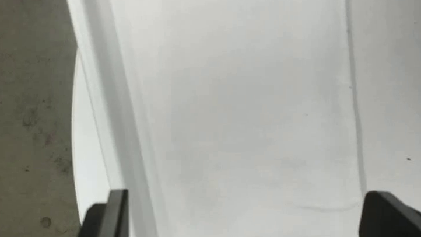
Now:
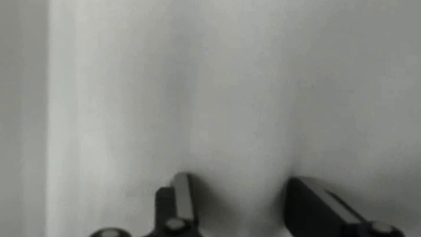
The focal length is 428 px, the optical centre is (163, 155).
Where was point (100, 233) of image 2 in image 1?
on the gripper
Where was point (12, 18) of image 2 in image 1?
[112, 81]
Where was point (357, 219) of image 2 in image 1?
on the gripper
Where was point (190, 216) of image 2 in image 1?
on the gripper
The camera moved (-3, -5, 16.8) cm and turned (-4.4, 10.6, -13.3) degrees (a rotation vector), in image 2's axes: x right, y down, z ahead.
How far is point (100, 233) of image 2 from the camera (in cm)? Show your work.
In image 1: it moves with the camera, so can't triangulate
Depth ≈ 12.0 cm
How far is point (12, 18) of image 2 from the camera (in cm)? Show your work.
In image 1: (112, 81)
Lens distortion: small
Without the rotation = (112, 81) rotated by (4.4, -10.6, 13.3) degrees = (52, 24)
Disparity in x = 52 - 12 = 40 px
Pixels from centre = 52 - 163 = -111 px
Depth = (focal length × move right - pixels from centre × move ahead) / disparity = (428 × (-3) - (-111) × 16.8) / 40 = (-1284 - (-1864.8)) / 40 = 580.8 / 40 = 14.5 cm
